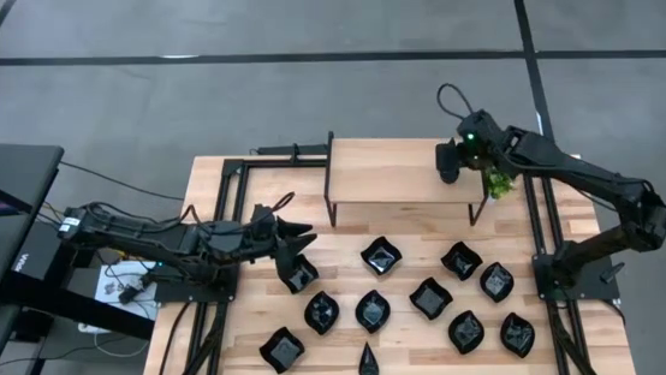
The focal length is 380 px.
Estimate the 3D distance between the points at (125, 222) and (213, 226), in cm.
19.8
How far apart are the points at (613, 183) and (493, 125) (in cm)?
23.1
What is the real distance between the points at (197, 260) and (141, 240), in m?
0.12
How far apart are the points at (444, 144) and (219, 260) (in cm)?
52.6
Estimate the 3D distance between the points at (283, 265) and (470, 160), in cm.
45.7
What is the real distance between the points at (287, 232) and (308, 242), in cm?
5.6
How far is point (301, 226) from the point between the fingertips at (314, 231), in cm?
3.1
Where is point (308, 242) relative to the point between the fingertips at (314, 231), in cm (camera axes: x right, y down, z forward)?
-1.0, 2.3, -2.0
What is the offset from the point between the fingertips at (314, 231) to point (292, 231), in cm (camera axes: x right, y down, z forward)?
-4.8, 0.0, 0.0
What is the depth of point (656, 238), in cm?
66.5
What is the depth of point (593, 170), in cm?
67.2
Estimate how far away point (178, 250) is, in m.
0.73
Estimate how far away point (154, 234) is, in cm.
74.4
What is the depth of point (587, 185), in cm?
68.0
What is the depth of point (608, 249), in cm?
78.2
